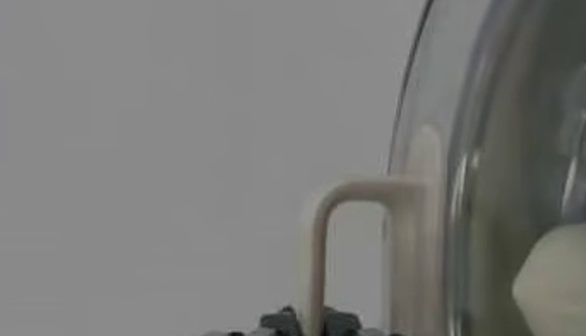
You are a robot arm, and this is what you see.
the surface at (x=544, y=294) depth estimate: 10.1 in
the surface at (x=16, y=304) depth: 20.7 in
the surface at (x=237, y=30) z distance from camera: 21.2 in
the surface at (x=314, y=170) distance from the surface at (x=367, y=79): 3.9 in
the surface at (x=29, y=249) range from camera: 20.9 in
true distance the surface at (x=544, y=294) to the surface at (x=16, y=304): 18.5 in
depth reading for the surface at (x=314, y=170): 21.3 in
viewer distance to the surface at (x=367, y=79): 21.2 in
